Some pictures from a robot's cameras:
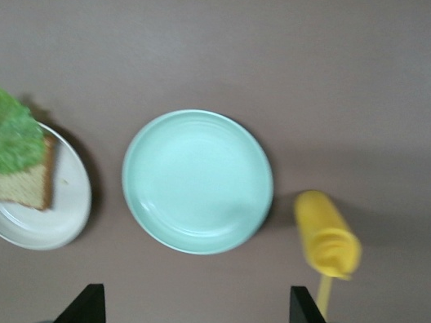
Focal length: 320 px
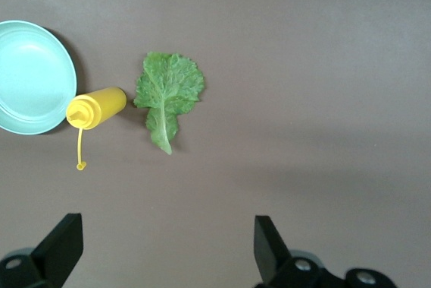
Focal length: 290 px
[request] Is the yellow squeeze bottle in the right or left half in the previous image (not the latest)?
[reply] right
